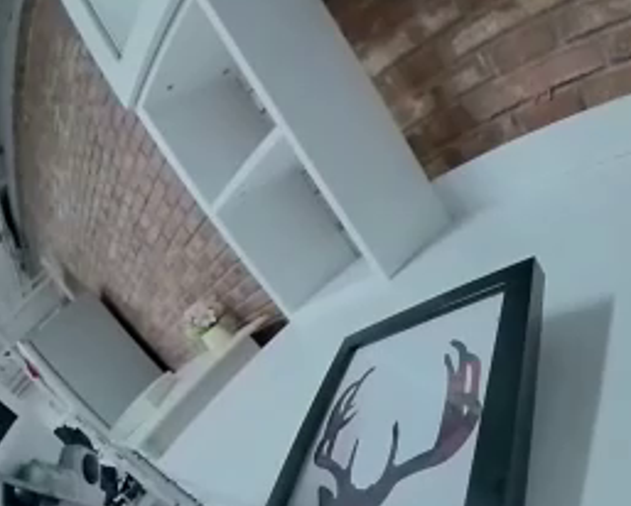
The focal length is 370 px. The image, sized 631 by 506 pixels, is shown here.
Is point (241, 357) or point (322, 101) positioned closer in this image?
point (322, 101)

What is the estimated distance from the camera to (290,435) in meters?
0.300

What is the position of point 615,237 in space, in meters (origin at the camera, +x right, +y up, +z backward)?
(0.220, 0.029, -0.230)

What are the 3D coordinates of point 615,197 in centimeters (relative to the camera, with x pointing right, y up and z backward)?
(28.4, 7.9, -30.4)

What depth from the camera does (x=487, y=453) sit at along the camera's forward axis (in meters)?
0.098

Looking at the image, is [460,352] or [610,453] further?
[460,352]

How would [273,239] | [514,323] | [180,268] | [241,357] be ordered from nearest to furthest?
[514,323], [273,239], [241,357], [180,268]

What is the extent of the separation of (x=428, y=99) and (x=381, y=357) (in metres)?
0.645

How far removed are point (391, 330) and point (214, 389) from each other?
1.141m

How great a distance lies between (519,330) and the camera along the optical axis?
0.418ft

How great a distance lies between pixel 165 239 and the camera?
1634 millimetres

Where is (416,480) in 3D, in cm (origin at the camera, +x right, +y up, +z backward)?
(3.2, -8.1, -11.5)

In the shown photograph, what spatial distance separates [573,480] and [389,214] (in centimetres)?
51.8

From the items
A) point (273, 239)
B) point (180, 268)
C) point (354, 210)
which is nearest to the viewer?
point (354, 210)

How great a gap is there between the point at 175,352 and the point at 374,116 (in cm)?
201.4

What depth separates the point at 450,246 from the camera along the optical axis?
49.2cm

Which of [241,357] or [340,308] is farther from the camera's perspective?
[241,357]

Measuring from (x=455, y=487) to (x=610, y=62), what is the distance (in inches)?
26.27

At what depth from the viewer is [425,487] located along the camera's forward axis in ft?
0.362

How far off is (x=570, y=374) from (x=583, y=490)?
2.67 inches

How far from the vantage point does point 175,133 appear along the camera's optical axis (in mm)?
755

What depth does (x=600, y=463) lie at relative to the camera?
9.0 centimetres

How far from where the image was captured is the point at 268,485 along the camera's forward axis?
253 mm
